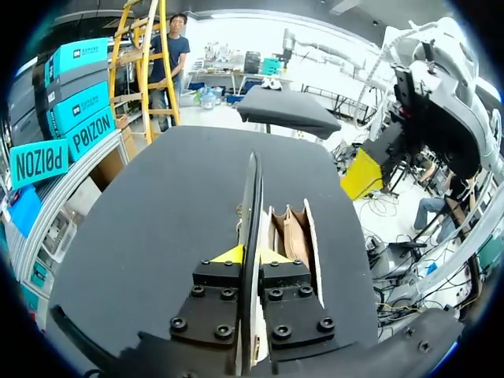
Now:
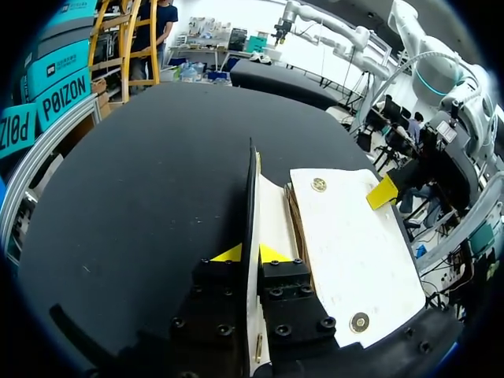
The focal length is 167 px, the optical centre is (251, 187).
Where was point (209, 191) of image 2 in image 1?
[198, 230]
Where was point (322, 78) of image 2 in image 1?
[338, 95]
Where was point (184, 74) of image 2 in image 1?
[203, 99]
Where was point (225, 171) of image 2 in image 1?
[211, 216]
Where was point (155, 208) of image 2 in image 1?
[166, 238]
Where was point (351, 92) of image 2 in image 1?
[367, 107]
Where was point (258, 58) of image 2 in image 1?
[269, 85]
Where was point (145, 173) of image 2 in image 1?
[161, 215]
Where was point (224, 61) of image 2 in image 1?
[242, 84]
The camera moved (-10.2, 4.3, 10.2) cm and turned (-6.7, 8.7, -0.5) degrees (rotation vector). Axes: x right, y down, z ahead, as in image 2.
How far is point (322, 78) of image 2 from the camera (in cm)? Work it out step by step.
Match in image 1: (338, 95)
Lens distortion: too large to triangulate
Depth ≈ 373.0 cm
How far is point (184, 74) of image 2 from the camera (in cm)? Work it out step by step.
Match in image 1: (203, 99)
Lens distortion: too large to triangulate
Depth ≈ 294.0 cm
